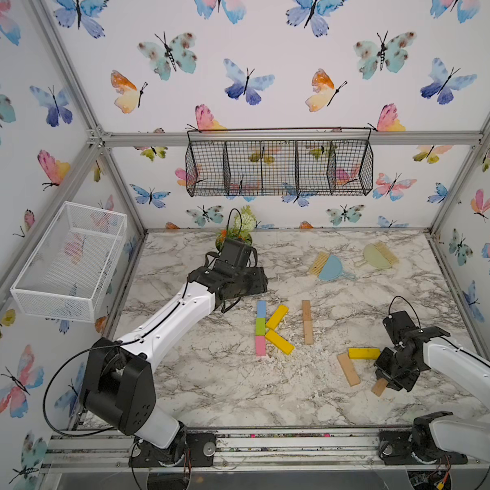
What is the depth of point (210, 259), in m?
0.67
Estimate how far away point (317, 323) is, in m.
0.98
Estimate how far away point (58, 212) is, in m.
0.72
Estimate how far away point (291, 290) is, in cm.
105.9
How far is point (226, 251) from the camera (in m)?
0.66
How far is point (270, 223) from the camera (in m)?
1.26
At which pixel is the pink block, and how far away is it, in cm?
(260, 342), 93.1 cm
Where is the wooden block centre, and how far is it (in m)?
(351, 375), 0.867 m
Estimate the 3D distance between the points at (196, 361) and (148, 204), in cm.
63.1
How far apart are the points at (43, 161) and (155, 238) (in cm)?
48.6
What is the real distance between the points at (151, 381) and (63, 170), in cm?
68.7
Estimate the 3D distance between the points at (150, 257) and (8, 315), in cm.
52.1
